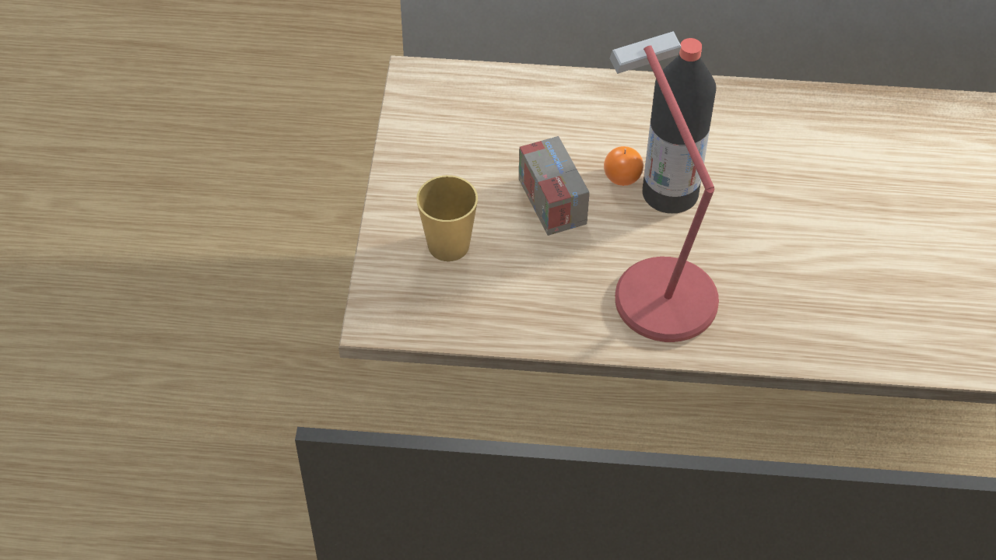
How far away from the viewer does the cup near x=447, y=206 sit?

2.32 m

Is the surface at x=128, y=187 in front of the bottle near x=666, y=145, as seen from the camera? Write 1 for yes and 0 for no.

0

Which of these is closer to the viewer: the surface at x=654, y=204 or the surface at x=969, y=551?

the surface at x=969, y=551

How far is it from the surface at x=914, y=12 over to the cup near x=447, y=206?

0.94 m

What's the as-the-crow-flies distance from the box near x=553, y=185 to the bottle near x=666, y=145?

0.18 m

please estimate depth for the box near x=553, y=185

2.31 m

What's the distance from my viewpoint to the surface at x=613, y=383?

3.16 m

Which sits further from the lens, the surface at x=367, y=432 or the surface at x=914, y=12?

the surface at x=914, y=12

